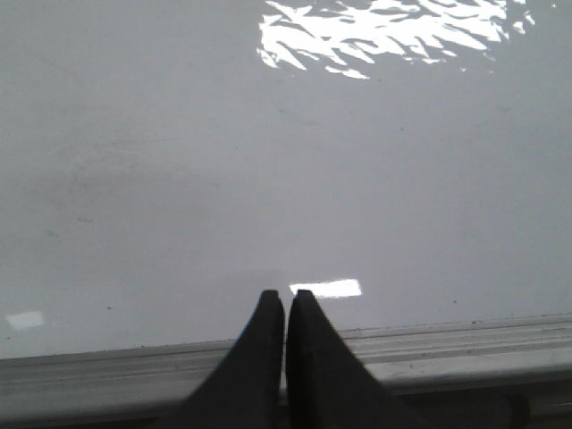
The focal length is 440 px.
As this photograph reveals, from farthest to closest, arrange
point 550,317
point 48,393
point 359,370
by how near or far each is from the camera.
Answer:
point 550,317, point 48,393, point 359,370

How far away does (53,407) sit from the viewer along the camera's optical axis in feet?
0.459

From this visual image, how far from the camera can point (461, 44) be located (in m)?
0.177

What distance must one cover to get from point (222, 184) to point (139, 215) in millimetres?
31

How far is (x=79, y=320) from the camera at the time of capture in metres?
0.152

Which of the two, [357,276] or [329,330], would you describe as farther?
[357,276]

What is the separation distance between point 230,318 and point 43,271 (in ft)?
0.217

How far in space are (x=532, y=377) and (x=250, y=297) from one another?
0.100 meters

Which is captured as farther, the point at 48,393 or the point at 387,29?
the point at 387,29

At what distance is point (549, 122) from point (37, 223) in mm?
195

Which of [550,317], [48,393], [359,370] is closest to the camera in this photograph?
[359,370]

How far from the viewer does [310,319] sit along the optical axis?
0.094 meters

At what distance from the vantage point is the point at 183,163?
16.3cm

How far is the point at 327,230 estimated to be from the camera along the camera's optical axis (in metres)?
0.163

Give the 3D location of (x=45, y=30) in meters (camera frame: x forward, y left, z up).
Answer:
(0.164, 0.089, 0.061)

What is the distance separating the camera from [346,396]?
0.069m

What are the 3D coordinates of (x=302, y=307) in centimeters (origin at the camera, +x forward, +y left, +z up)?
(10.0, -0.4, -2.5)

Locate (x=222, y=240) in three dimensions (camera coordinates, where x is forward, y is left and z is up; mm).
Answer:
(160, 23, -16)

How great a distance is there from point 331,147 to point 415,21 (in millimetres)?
62

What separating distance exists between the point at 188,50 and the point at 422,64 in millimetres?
91

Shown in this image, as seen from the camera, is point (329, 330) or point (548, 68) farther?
point (548, 68)

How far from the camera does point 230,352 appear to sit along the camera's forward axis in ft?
0.269

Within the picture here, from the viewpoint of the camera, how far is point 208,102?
0.166 meters
